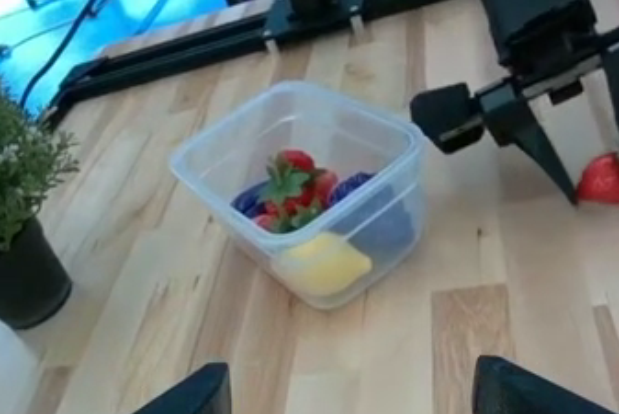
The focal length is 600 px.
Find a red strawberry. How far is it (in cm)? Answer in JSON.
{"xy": [608, 186], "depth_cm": 35.5}
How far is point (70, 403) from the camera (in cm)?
42.0
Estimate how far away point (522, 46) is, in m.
0.36
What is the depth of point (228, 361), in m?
0.40
